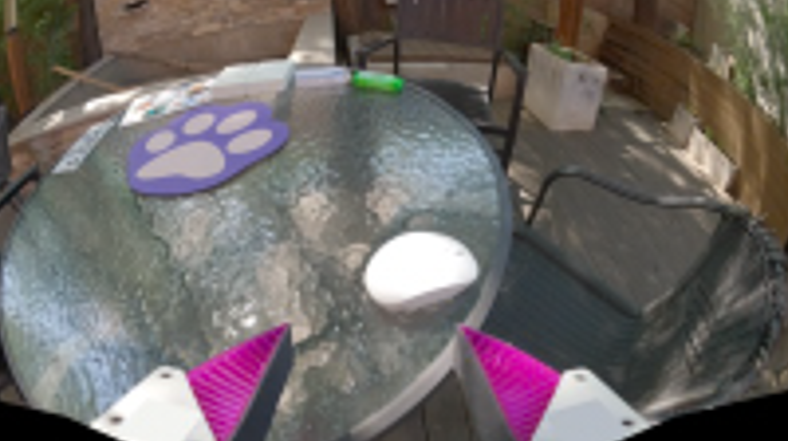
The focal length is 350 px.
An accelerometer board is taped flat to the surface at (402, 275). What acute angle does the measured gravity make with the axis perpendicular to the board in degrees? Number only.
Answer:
16
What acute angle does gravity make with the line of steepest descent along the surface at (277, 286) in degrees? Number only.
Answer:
90
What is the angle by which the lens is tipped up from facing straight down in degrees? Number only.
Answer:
47
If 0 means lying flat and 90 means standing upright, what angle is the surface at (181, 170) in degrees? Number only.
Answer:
1
